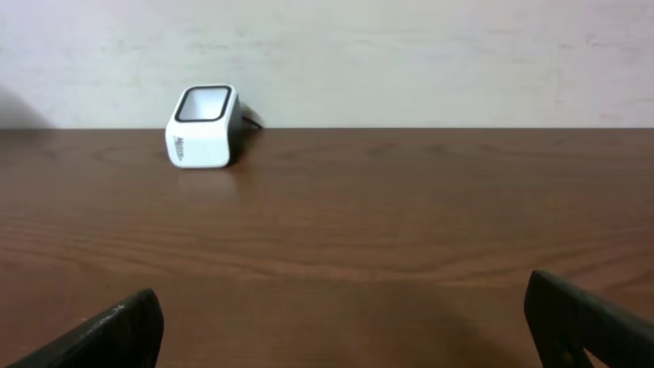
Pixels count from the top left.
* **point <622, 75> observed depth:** 52 cm.
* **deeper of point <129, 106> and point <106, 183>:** Point <129, 106>.
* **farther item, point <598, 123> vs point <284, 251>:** Point <598, 123>.
